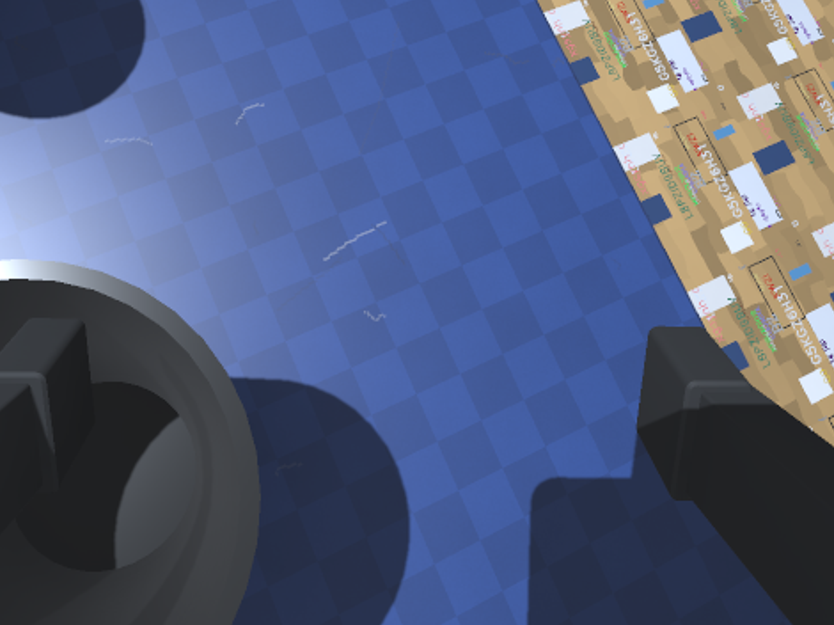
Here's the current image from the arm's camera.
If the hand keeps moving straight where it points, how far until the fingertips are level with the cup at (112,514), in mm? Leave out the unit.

54

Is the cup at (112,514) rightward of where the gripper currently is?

No

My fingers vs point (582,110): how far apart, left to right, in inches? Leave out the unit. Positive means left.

-2.6

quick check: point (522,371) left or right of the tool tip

right

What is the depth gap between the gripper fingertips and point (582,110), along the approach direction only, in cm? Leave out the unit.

13.8

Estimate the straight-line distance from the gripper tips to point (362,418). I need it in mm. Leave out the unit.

97

